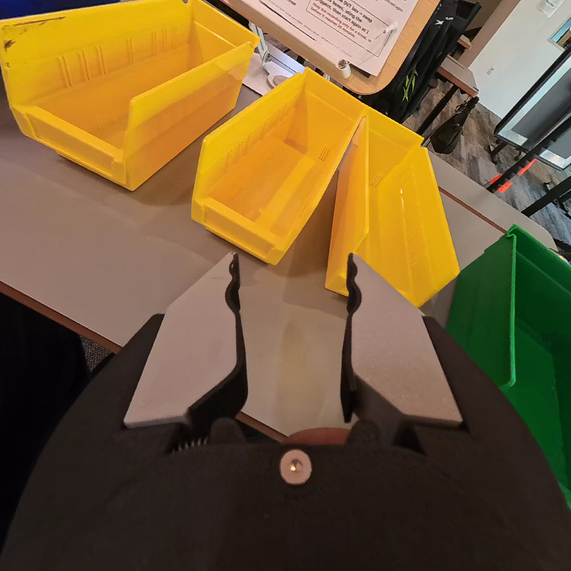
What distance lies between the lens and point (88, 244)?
0.248 metres

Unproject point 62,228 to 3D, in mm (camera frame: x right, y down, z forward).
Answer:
(-197, -51, 247)

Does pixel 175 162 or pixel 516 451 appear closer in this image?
pixel 516 451

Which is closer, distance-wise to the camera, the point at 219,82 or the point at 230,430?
the point at 230,430

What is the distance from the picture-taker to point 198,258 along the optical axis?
28.0 cm

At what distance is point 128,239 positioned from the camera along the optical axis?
0.867ft

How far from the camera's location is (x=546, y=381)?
0.375m

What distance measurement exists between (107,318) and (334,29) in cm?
49.4

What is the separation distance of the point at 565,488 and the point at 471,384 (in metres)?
0.302

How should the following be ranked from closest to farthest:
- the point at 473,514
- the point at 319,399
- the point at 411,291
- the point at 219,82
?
the point at 473,514 → the point at 319,399 → the point at 411,291 → the point at 219,82

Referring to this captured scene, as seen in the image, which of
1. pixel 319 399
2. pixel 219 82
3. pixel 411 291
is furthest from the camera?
pixel 219 82

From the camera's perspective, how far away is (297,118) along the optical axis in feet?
1.408

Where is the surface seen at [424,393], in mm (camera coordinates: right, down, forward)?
(35, 27, 67)

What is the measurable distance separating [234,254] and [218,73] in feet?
0.990

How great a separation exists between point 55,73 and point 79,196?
0.106 meters

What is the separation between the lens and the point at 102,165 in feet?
0.838

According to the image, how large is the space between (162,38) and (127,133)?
8.86 inches

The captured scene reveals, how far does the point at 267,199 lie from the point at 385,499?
350 millimetres

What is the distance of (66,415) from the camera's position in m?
0.064

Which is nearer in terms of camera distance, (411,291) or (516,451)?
(516,451)

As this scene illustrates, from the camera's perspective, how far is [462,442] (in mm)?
57

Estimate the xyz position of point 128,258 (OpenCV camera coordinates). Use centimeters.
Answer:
(-14.4, -2.5, 25.4)

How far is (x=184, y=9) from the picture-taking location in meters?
0.360
